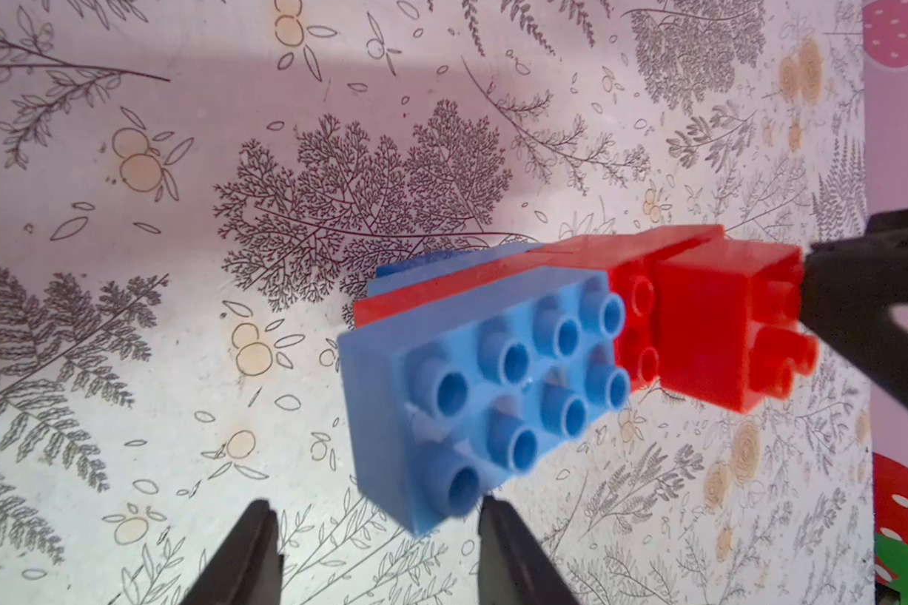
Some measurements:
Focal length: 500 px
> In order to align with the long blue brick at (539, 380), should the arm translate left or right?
Right.
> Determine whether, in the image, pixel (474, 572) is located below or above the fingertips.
Below.
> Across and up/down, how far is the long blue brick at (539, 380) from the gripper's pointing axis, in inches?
Right: 1.2 in and up: 0.9 in.
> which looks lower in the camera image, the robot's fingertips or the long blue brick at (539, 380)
The robot's fingertips.
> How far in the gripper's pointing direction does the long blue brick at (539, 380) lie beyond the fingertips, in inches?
Roughly 0.4 in.
